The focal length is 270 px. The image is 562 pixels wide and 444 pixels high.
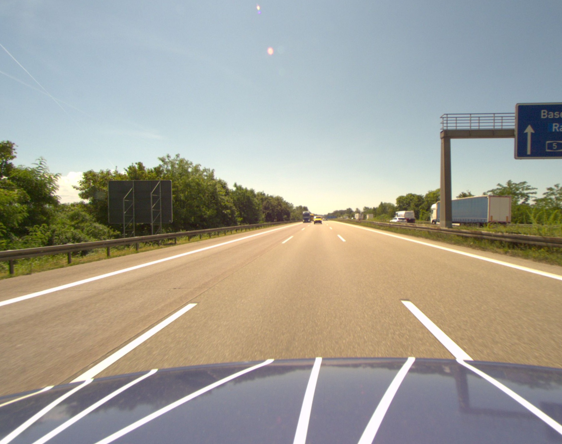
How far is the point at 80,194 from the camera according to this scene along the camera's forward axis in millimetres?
25440

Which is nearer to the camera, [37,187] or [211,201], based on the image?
[37,187]

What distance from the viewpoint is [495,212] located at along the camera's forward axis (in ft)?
87.3

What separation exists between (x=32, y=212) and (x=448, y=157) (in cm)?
2468

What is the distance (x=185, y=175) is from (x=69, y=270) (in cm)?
2258

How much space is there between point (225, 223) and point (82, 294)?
33127 millimetres

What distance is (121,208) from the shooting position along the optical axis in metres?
21.1

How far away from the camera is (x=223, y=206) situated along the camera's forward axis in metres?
41.8

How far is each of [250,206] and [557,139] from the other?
44634 mm

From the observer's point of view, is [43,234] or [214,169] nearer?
[43,234]

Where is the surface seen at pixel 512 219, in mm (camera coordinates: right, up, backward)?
(24390, 270, -25618)

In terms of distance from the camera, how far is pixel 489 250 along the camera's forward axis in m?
9.87

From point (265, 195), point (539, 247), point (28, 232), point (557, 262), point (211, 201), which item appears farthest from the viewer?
point (265, 195)

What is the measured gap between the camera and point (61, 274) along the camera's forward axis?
33.5 feet

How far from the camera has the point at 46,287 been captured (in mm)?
8170

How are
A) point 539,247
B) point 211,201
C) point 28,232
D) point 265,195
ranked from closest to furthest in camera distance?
point 539,247 → point 28,232 → point 211,201 → point 265,195

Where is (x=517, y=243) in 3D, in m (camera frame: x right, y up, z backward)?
(8.37, -0.78, -8.59)

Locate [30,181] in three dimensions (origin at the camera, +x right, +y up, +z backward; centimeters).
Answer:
(-1305, 214, -1662)

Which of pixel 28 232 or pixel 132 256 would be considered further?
pixel 28 232

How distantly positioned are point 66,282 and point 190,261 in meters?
3.75

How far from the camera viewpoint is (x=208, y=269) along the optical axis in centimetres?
954

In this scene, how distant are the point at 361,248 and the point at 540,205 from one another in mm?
35974

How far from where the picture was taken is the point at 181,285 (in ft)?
24.6
